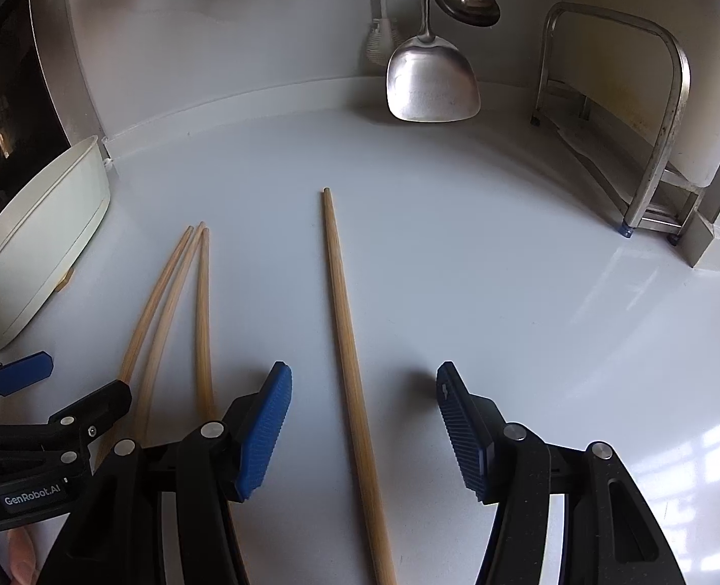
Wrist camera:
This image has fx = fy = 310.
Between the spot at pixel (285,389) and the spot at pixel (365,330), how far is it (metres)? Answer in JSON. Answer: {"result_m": 0.049}
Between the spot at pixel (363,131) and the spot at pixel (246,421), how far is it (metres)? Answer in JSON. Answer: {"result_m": 0.290}
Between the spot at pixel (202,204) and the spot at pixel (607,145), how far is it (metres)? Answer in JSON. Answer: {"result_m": 0.401}
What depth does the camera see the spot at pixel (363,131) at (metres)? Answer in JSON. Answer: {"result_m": 0.287}
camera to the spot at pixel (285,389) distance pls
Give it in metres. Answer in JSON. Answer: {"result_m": 0.111}
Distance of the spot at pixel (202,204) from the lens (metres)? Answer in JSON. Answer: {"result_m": 0.227}
